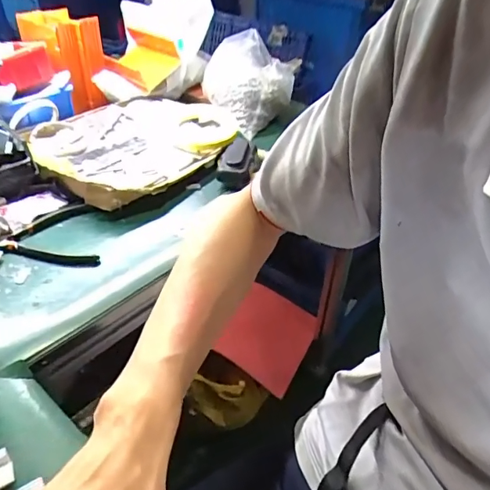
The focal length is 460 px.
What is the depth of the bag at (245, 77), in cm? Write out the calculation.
Edges: (300, 60), (239, 124)
Physical span ≈ 16.6 cm
Span in the image = √((300 - 239)² + (124 - 60)²) = 88 px
Depth = focal length · physical span / span in the image = 460 · 16.6 / 88 = 86.8 cm
